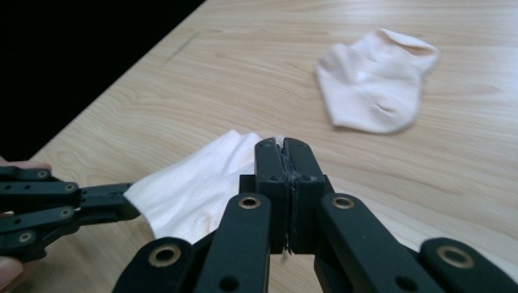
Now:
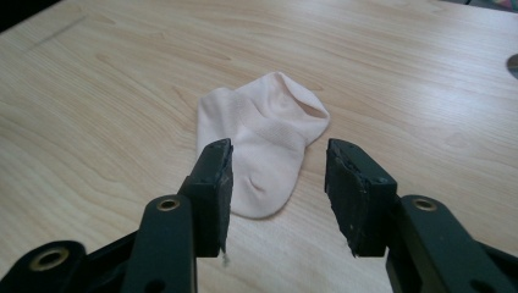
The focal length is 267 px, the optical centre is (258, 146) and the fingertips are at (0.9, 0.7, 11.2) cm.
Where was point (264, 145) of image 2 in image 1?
[384, 81]
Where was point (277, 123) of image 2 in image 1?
[391, 63]
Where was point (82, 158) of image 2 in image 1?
[230, 120]
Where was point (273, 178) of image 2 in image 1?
[398, 102]
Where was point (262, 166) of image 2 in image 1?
[386, 95]
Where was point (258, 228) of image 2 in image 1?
[395, 140]
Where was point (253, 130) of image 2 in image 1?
[370, 71]
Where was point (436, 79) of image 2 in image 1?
out of view
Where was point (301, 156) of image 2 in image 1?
[419, 83]
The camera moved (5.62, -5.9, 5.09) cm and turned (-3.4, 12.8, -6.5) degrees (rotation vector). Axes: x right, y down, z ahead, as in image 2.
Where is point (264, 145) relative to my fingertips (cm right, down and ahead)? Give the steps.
In image 1: (384, 81)
Lens distortion: small
Without the rotation = (384, 81) rotated by (3.4, -12.8, 6.5) degrees = (325, 80)
Disparity in y = 80 - 145 = -65 px
Pixels from centre = 80 - 146 = -66 px
Depth = (focal length * move down - pixels from centre * move ahead) / disparity = (267 * (-5.9) - (-66) * 5.09) / (-65) = (-1575.3 - (-335.94)) / (-65) = -1239.36 / (-65) = 19.1 cm
Right of the camera = (x - centre x) * depth / focal length = (264 - 258) * 19.1 / 267 = 0.4 cm
Down from the camera = (y - centre y) * depth / focal length = (145 - 146) * 19.1 / 267 = -0.1 cm
From the fingertips = (right, down, depth) - fingertips = (0.4, -0.1, 19.1) - (0.9, 0.7, 11.2) = (-0.5, -0.8, 7.9) cm
Between the fingers? no
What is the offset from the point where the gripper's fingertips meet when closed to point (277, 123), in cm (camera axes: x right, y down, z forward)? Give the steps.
In image 1: (391, 63)
Lens distortion: small
Without the rotation = (391, 63) rotated by (3.4, -12.8, 6.5) degrees = (333, 64)
Disparity in y = 64 - 123 = -59 px
Pixels from centre = 64 - 146 = -82 px
Depth = (focal length * move down - pixels from centre * move ahead) / disparity = (267 * (-5.9) - (-82) * 5.09) / (-59) = (-1575.3 - (-417.38)) / (-59) = -1157.92 / (-59) = 19.6 cm
Right of the camera = (x - centre x) * depth / focal length = (277 - 258) * 19.6 / 267 = 1.4 cm
Down from the camera = (y - centre y) * depth / focal length = (123 - 146) * 19.6 / 267 = -1.7 cm
From the fingertips = (right, down, depth) - fingertips = (1.4, -1.7, 19.6) - (0.9, 0.7, 11.2) = (0.5, -2.4, 8.4) cm
Between the fingers? no
